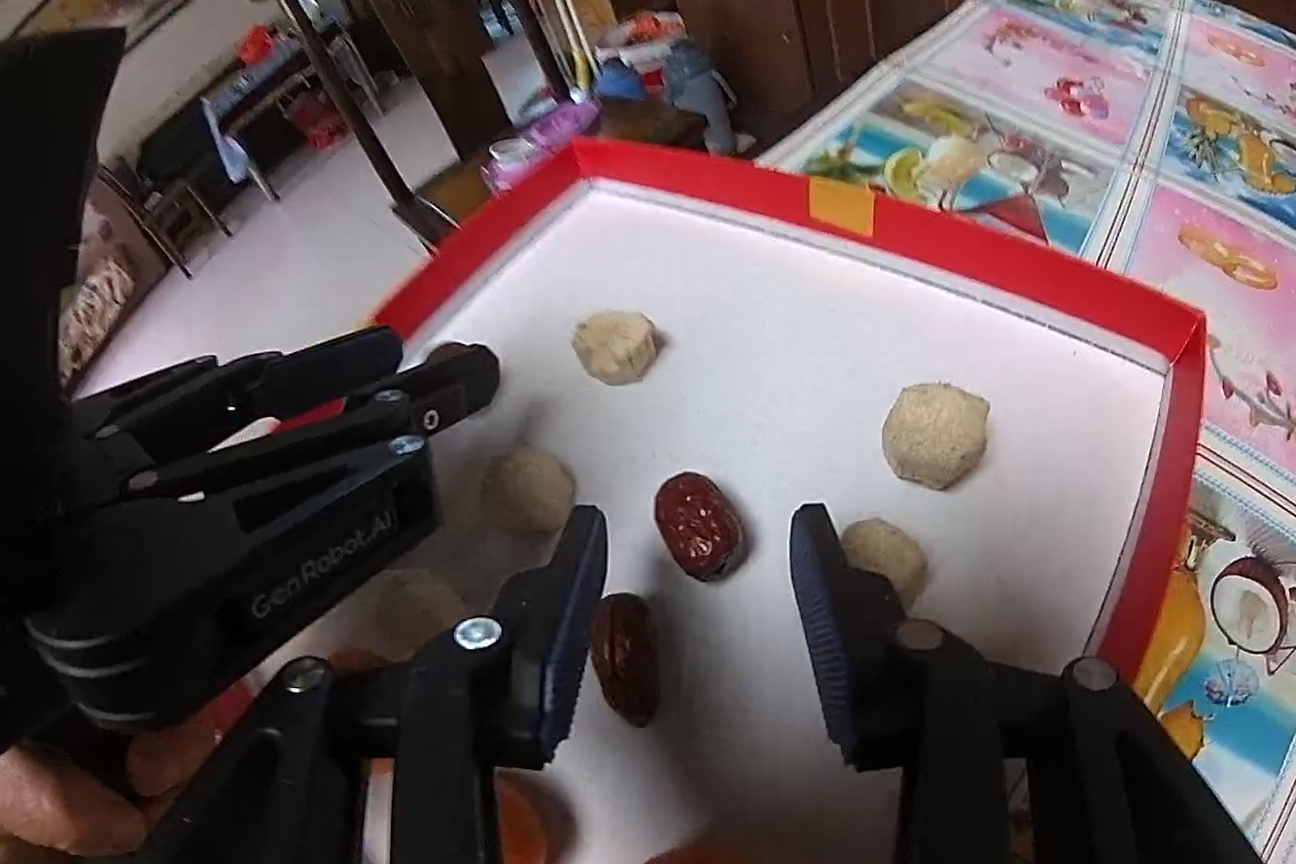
the red date seen at (698, 526) physical width ... 19mm
true length of the red date seen at (698, 526) ... 27mm
